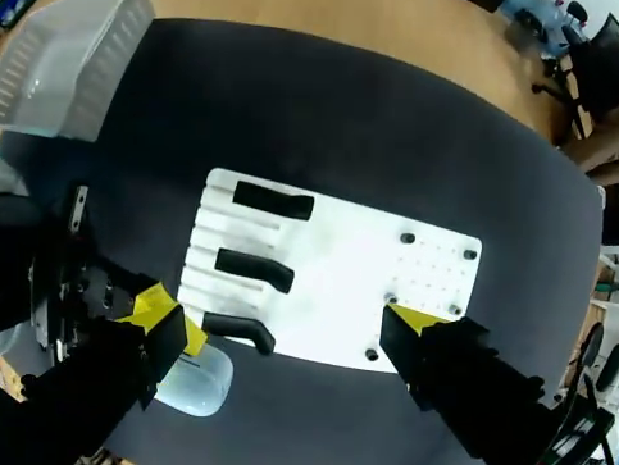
Please tell me the depth of the spot at column 283, row 404 as seen from the camera.

Close to 25.0 cm.

What depth would a depth sensor at the camera report for the spot at column 158, row 256?

24.4 cm.

What's the length of the vector from the spot at column 400, row 427 to the spot at column 449, row 83?

Roughly 42.2 cm in a straight line.

Find the depth of the spot at column 433, row 135.

Approximately 26.0 cm.

Work out how far the spot at column 400, row 427 is from the camera's viewpoint.

Its depth is about 25.6 cm.

Could you estimate how far the spot at column 305, row 186 is from the camera?

About 25.2 cm.

What is the depth value of the spot at column 449, row 83?

The camera is 26.3 cm from the spot at column 449, row 83.

